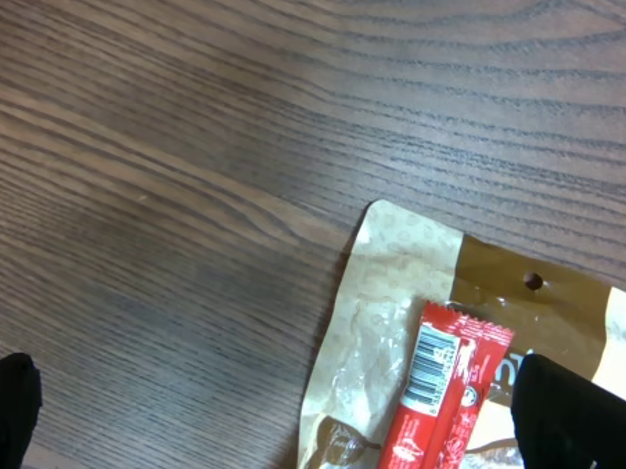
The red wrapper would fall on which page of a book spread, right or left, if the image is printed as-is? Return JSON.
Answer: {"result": "right"}
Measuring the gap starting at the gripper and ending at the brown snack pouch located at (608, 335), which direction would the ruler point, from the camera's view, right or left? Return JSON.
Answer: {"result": "right"}
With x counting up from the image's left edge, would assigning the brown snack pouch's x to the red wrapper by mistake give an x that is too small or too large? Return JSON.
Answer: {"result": "too large"}
